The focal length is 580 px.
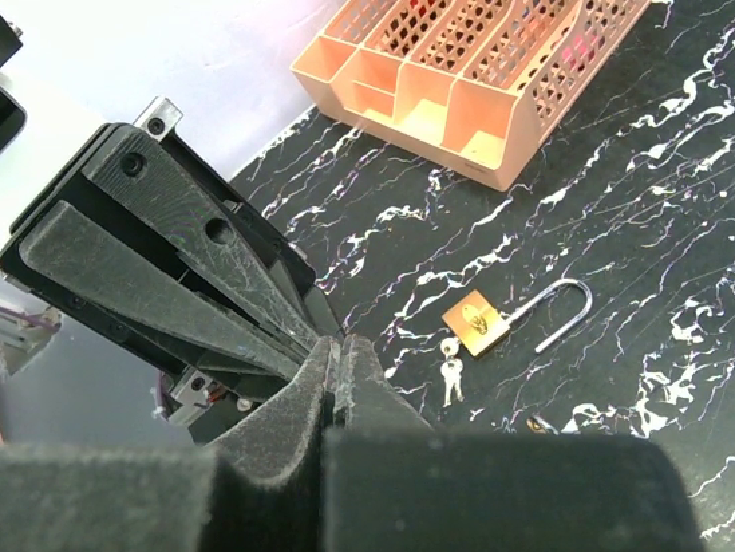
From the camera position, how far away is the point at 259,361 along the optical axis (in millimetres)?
183

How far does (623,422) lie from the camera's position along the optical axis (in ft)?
1.605

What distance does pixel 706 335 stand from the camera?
0.493 metres

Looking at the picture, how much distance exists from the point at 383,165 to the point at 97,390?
0.482m

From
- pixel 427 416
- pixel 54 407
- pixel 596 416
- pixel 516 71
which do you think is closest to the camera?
pixel 596 416

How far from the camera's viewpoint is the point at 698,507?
1.443 feet

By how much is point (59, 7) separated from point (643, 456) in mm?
780

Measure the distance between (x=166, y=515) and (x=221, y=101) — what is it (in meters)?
0.857

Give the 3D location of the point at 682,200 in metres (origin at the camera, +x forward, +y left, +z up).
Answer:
(0.557, -0.305, 0.073)

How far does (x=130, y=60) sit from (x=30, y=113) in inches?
24.21

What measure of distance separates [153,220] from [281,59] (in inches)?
28.28

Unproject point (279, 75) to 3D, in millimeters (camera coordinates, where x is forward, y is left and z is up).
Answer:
(850, 129, 292)

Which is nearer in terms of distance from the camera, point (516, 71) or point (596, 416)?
point (596, 416)

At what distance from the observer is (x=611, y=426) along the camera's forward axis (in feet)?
1.613

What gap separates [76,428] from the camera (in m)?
0.757

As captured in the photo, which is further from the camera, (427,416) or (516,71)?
(516,71)

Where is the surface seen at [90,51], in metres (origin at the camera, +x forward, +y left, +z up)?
(0.694, 0.332, 0.268)

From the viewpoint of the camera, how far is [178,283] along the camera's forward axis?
0.189 metres

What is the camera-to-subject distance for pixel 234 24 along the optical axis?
769 millimetres

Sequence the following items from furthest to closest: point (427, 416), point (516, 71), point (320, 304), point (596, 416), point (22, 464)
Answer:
point (516, 71)
point (427, 416)
point (596, 416)
point (320, 304)
point (22, 464)

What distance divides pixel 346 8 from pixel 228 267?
68.9cm

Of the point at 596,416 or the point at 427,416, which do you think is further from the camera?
the point at 427,416

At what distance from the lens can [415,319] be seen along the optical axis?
2.031 ft
